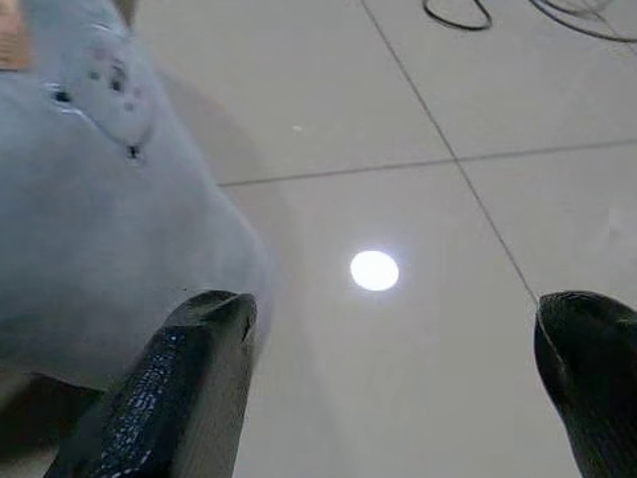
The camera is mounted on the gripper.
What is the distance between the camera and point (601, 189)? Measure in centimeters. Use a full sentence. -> Measured from the camera, point (601, 189) is 83.3 cm away.
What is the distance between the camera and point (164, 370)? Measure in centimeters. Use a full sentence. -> Measured from the camera, point (164, 370) is 6.7 cm away.
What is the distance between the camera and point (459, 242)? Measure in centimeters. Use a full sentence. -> Measured from the camera, point (459, 242) is 74.2 cm away.
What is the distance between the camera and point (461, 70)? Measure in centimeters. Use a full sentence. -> Measured from the camera, point (461, 70) is 97.9 cm away.
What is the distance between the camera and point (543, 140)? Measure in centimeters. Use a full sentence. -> Measured from the camera, point (543, 140) is 88.6 cm away.
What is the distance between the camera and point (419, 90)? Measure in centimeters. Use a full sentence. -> Measured from the camera, point (419, 90) is 93.2 cm away.
